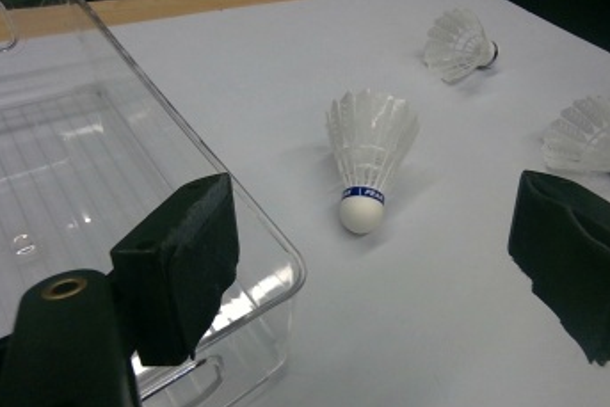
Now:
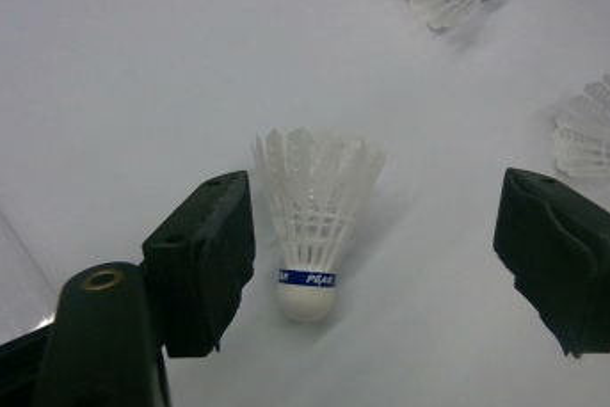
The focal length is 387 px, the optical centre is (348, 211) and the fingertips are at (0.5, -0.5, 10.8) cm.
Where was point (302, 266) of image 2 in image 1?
[361, 184]
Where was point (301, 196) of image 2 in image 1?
[365, 133]
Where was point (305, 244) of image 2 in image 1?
[363, 168]
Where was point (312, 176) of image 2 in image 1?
[373, 120]
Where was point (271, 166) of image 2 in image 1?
[343, 117]
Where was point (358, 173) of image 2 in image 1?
[402, 124]
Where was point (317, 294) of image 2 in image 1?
[372, 204]
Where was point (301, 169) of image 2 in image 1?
[365, 116]
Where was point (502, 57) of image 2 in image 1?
[498, 102]
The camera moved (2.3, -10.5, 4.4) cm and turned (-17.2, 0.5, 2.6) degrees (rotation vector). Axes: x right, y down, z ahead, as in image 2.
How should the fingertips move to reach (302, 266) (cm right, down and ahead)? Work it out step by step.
In image 1: (361, 184)
Lens distortion: small
With the camera's turn undone = (361, 184) rotated by (17.2, -0.5, -2.6) degrees = (354, 60)
Shift in y = 60 - 266 = -206 px
Pixels from centre = 60 - 211 = -151 px
Depth = (focal length × move down - pixels from centre × move ahead) / shift = (387 × (-10.5) - (-151) × 4.4) / (-206) = (-4063.5 - (-664.4)) / (-206) = -3399.1 / (-206) = 16.5 cm
Right of the camera = (x - centre x) × depth / focal length = (302 - 348) × 16.5 / 387 = -2.0 cm
Down from the camera = (y - centre y) × depth / focal length = (266 - 211) × 16.5 / 387 = 2.3 cm
From the fingertips = (right, down, depth) - fingertips = (-2.0, 2.3, 16.5) - (0.5, -0.5, 10.8) = (-2.5, 2.8, 5.7) cm
Is that point where the fingertips would close? no
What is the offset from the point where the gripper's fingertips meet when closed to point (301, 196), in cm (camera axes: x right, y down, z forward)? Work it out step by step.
In image 1: (365, 133)
Lens distortion: small
With the camera's turn undone = (365, 133) rotated by (17.2, -0.5, -2.6) degrees = (357, -1)
Shift in y = -1 - 196 = -197 px
Pixels from centre = -1 - 211 = -212 px
Depth = (focal length × move down - pixels from centre × move ahead) / shift = (387 × (-10.5) - (-212) × 4.4) / (-197) = (-4063.5 - (-932.8)) / (-197) = -3130.7 / (-197) = 15.9 cm
Right of the camera = (x - centre x) × depth / focal length = (301 - 348) × 15.9 / 387 = -1.9 cm
Down from the camera = (y - centre y) × depth / focal length = (196 - 211) × 15.9 / 387 = -0.6 cm
From the fingertips = (right, down, depth) - fingertips = (-1.9, -0.6, 15.9) - (0.5, -0.5, 10.8) = (-2.4, -0.1, 5.1) cm
Is that point where the fingertips would close? no
